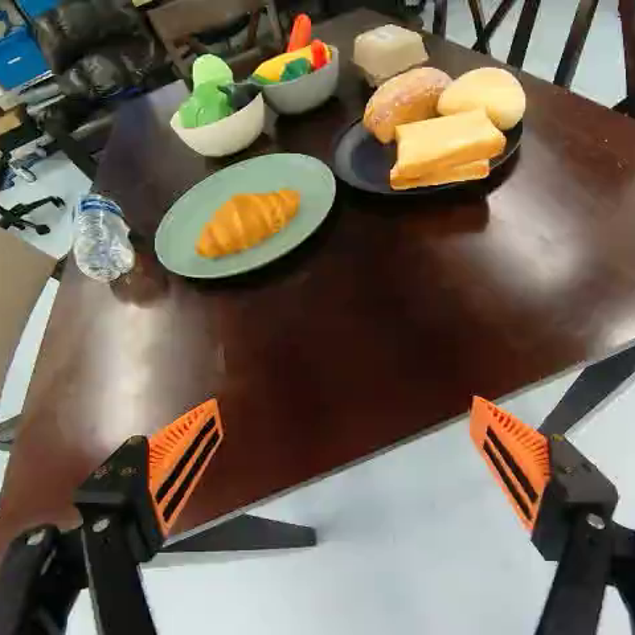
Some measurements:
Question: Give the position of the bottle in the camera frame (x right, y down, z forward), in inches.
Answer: [-12.1, -3.8, 15.7]

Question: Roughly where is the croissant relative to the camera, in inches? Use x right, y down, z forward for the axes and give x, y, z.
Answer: [-4.7, -5.2, 14.8]

